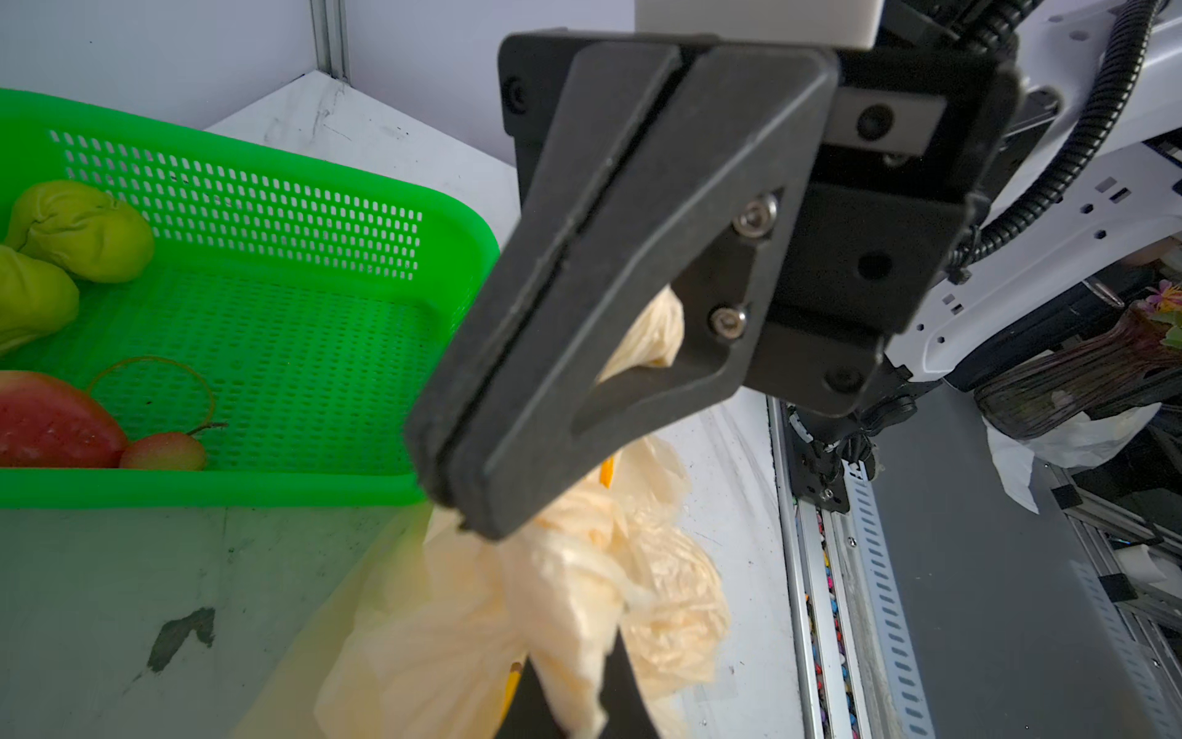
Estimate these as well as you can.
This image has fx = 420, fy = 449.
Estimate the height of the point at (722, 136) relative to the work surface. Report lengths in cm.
approx. 32.0 cm
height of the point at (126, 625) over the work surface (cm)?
approx. 0.0 cm
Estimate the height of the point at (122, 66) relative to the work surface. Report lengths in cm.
approx. 6.4 cm
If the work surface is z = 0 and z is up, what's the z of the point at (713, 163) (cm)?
approx. 31.8 cm
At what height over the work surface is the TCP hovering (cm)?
approx. 24.1 cm
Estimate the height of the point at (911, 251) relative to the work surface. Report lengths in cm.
approx. 31.3 cm
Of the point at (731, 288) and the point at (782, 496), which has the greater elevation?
the point at (731, 288)
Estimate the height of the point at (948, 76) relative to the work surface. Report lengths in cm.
approx. 33.5 cm
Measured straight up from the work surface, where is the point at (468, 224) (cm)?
approx. 9.1 cm
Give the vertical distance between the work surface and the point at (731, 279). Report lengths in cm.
approx. 29.9 cm
